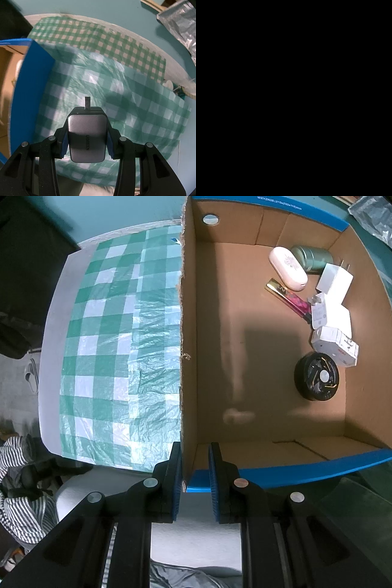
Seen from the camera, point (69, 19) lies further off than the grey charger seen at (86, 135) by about 40.0 cm.
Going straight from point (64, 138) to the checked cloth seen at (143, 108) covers 20.8 cm.
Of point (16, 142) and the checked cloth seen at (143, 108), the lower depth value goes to point (16, 142).
